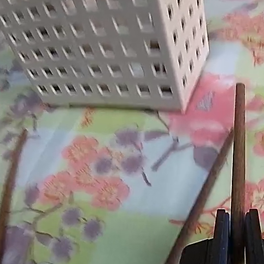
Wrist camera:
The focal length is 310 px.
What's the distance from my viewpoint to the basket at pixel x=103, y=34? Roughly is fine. 19 cm
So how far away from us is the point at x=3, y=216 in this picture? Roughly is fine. 22 cm
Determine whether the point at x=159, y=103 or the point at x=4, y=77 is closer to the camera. the point at x=159, y=103
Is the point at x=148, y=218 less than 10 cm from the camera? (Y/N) N
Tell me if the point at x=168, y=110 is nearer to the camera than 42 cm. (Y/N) Y
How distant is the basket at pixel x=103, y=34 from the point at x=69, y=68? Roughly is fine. 5 cm
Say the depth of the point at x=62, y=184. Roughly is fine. 22 cm
